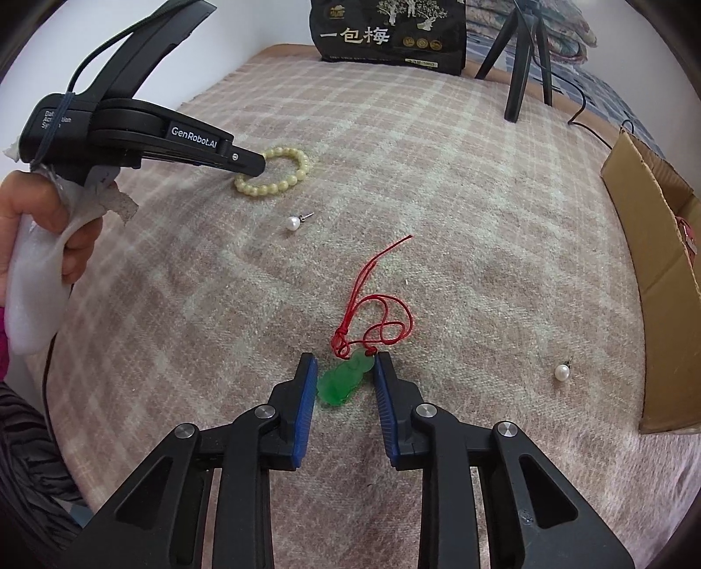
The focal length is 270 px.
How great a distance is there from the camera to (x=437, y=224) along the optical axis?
149mm

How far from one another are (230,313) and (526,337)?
0.158 meters

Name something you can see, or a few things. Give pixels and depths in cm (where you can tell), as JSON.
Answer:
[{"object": "red cord", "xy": [340, 342]}, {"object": "green jade pendant", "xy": [344, 381], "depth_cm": 11.6}, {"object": "cardboard box", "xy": [648, 244]}, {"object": "black bag", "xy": [389, 32]}]

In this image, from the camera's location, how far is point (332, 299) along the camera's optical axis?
13.6 cm

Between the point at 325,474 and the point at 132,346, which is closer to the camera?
the point at 325,474

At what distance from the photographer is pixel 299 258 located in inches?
5.88

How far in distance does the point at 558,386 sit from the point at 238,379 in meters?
0.165

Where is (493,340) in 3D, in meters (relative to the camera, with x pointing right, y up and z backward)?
(0.072, -0.024, -0.115)

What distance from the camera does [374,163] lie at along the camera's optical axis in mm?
179

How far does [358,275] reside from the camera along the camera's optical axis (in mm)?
140

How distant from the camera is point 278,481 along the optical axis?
0.326ft

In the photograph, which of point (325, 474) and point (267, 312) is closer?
point (325, 474)

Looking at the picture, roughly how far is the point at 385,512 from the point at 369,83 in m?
0.385

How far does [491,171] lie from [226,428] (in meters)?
0.219

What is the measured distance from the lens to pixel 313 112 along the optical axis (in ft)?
0.743

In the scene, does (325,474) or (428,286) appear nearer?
(325,474)

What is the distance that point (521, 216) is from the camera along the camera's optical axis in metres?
0.146

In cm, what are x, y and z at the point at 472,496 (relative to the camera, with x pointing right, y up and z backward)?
(2.9, -4.7, -4.3)
